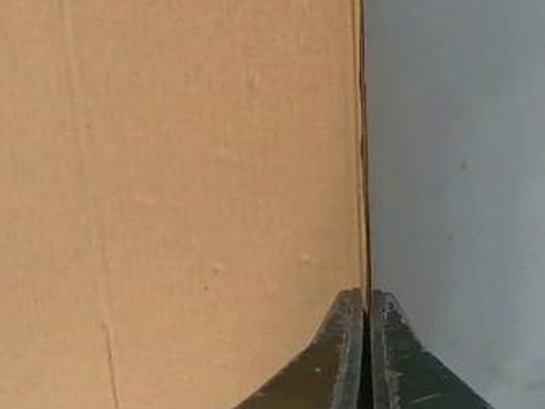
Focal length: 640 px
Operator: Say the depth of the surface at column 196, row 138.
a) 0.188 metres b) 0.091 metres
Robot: a
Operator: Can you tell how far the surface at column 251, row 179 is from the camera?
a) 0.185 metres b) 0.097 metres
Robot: a
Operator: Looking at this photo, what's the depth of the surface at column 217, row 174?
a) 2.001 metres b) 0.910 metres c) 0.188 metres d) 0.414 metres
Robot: c
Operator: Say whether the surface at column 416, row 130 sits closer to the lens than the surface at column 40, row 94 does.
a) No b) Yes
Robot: b
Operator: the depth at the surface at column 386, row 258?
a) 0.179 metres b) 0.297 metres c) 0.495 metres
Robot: a
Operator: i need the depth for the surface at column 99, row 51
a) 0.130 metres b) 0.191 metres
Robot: b
